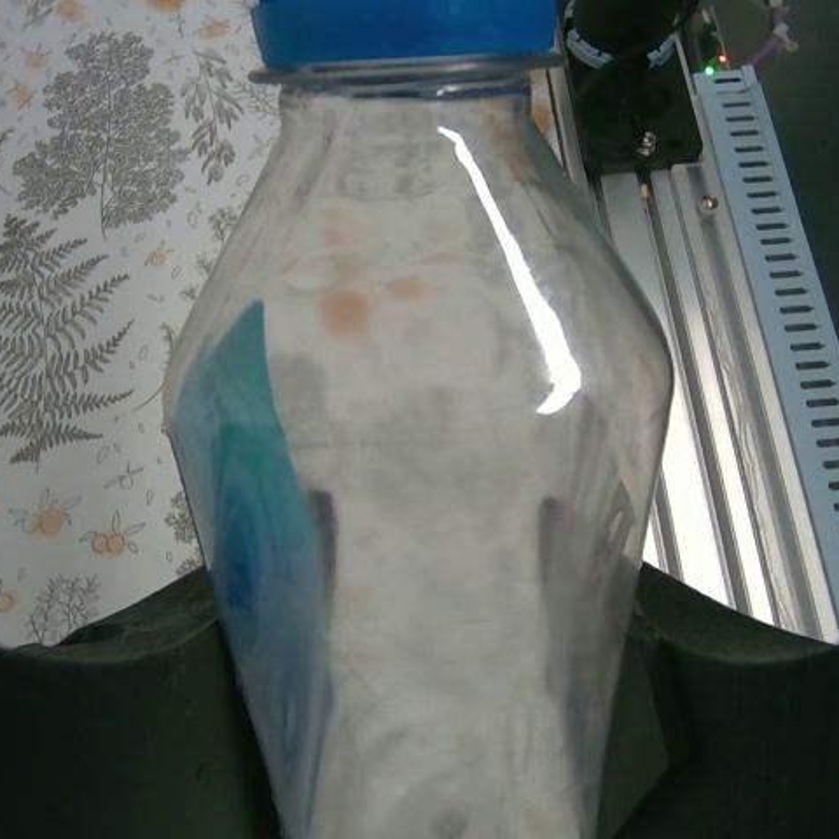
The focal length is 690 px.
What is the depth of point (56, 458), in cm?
35.6
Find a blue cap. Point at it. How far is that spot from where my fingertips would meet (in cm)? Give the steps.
Where the fingertips would meet: at (436, 507), depth ≈ 14.9 cm
Blue cap: at (299, 30), depth ≈ 6.0 cm
Ahead = object depth − fingertip depth = 6.0 − 14.9 = -8.9 cm
Right of the fingertips ≈ -1.3 cm
Down from the fingertips ≈ -5.3 cm
Distance = √(ahead² + right² + down²) = √((-8.9)² + (-1.3)² + (-5.3)²) = 10.4 cm
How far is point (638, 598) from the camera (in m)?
0.087
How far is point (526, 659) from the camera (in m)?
0.072
